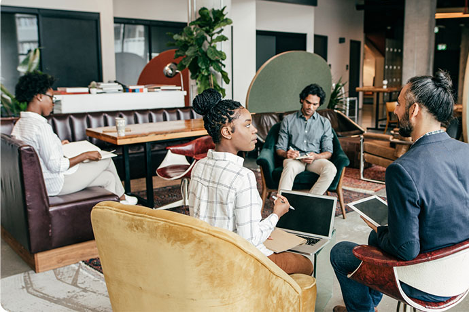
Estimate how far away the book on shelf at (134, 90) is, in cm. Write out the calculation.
Opposite edges: (124, 90), (147, 90)
Physical span ≈ 30.9 cm
Span in pixels = 147 − 124 = 23 px
Focal length ≈ 450 px
Distance from the camera = focal length × physical span ÷ span in pixels = 450 × 30.9 ÷ 23 = 604.6 cm
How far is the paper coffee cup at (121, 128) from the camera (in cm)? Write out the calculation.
Opposite edges: (120, 117), (120, 136)
Physical span ≈ 17.7 cm
Span in pixels = 136 − 117 = 19 px
Distance from the camera = focal length × physical span ÷ span in pixels = 450 × 17.7 ÷ 19 = 419.2 cm
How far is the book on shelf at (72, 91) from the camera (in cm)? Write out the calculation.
Opposite edges: (56, 90), (89, 90)
Physical span ≈ 40.6 cm
Span in pixels = 89 − 56 = 33 px
Distance from the camera = focal length × physical span ÷ span in pixels = 450 × 40.6 ÷ 33 = 553.6 cm
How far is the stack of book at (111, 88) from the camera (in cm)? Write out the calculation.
Opposite edges: (97, 87), (123, 87)
Physical span ≈ 34.0 cm
Span in pixels = 123 − 97 = 26 px
Distance from the camera = focal length × physical span ÷ span in pixels = 450 × 34.0 ÷ 26 = 588.5 cm
